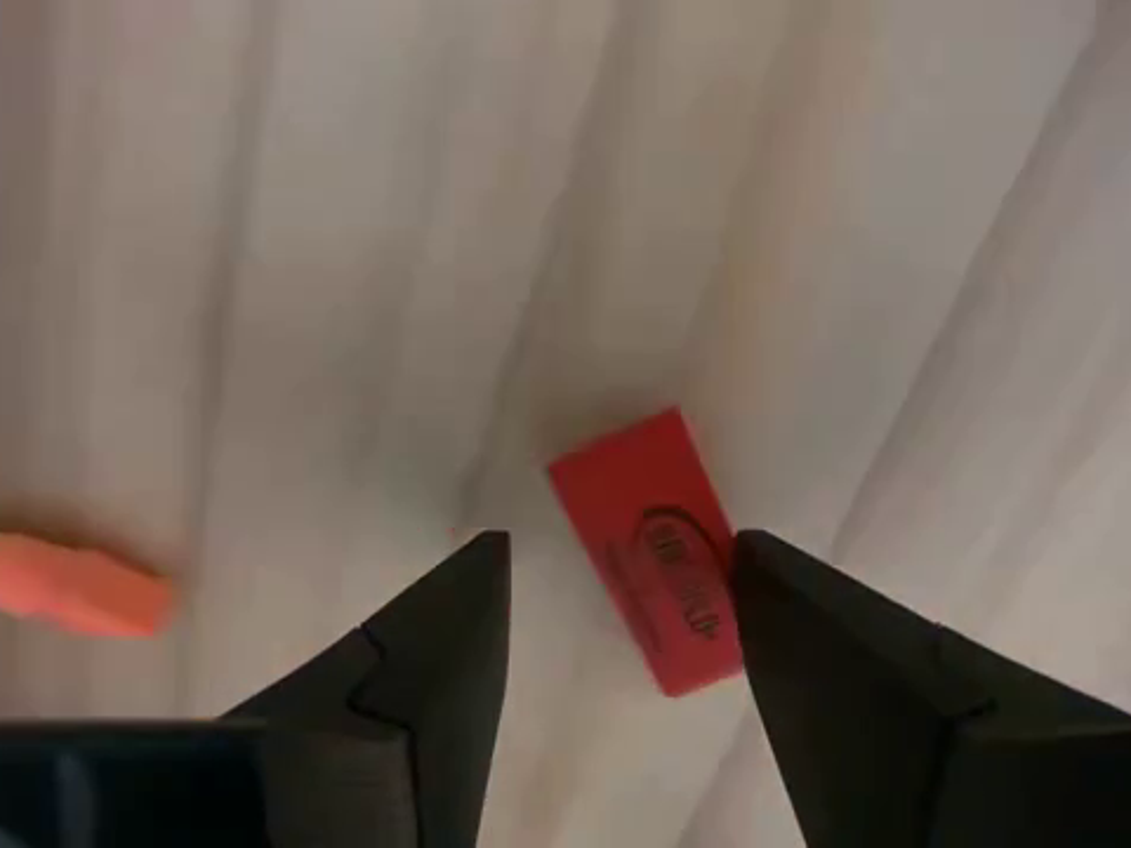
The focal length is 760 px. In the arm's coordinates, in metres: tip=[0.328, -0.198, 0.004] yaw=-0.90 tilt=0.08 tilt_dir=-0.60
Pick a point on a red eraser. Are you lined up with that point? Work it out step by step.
Red eraser: pixel (632, 486)
Going straight down, the gripper lands at: (634, 548)
Gap right in the picture ≈ 0.000 m
Gap up in the picture ≈ 0.009 m
Picture right, in the arm's axes = (cos(yaw), sin(yaw)) = (cos(-0.90), sin(-0.90)) = (0.622, -0.783)
Picture up, in the arm's axes = (-sin(yaw), cos(yaw)) = (0.783, 0.622)
Move = gap right * picture right + gap up * picture up = 0.000 * (0.622, -0.783) + 0.009 * (0.783, 0.622) = (0.007, 0.006) m
Goal = tip + move = (0.328, -0.198) + (0.007, 0.006) = (0.335, -0.192) m
Distance to move = sqrt(0.007^2 + 0.006^2) = 0.009 m
Lined up (within 0.02 m)? 0.009 < 0.02, so yes
